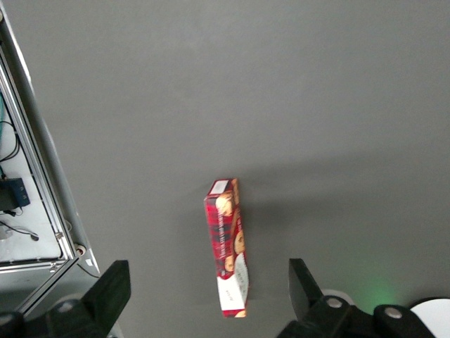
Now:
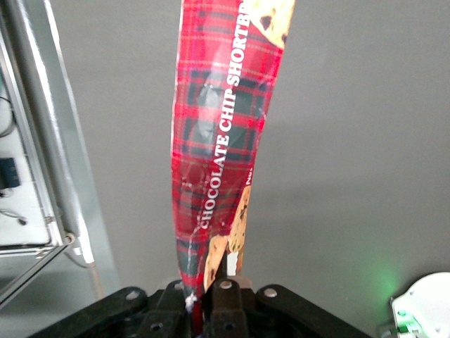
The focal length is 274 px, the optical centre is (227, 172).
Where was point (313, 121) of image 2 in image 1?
[293, 154]
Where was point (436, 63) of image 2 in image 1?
[417, 89]
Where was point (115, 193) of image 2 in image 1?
[105, 230]
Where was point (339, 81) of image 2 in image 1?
[318, 113]
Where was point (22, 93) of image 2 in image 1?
[23, 116]
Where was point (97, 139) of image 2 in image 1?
[83, 180]
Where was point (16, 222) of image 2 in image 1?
[29, 238]
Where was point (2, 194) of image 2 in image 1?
[14, 213]
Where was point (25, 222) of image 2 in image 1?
[37, 238]
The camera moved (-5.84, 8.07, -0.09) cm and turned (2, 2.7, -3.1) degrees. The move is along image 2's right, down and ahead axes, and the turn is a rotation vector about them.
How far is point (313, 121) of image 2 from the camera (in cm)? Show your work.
Match in image 1: (293, 154)
Lens distortion: small
With the camera's turn undone = (293, 154) rotated by (-2, -2.7, 3.1) degrees = (280, 167)
Disparity in y = 167 − 121 = 46 px
Pixels from centre = 167 − 172 = -5 px
Depth = (focal length × move down − pixels from centre × move ahead) / disparity = (274 × 8.07 − (-5) × (-0.09)) / 46 = (2211.18 − 0.45) / 46 = 2210.73 / 46 = 48.1 cm
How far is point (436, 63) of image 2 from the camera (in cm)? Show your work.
Match in image 1: (417, 89)
Lens distortion: small
With the camera's turn undone = (417, 89) rotated by (-2, -2.7, 3.1) degrees = (401, 111)
Disparity in y = 111 − 63 = 48 px
Pixels from centre = 111 − 172 = -61 px
Depth = (focal length × move down − pixels from centre × move ahead) / disparity = (274 × 8.07 − (-61) × (-0.09)) / 48 = (2211.18 − 5.49) / 48 = 2205.69 / 48 = 46.0 cm
